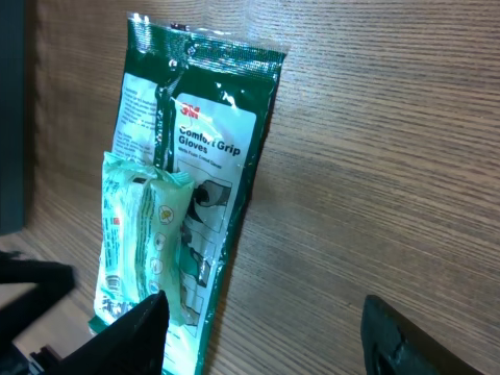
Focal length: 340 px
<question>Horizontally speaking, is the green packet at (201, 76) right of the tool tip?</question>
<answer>no</answer>
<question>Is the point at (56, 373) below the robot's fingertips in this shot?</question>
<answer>yes</answer>
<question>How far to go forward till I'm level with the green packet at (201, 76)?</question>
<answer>approximately 16.6 centimetres</answer>
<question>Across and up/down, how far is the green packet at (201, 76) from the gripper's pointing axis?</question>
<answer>4.3 centimetres to the left, then 4.4 centimetres up</answer>
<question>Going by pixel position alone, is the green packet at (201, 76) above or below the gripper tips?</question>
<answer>above</answer>
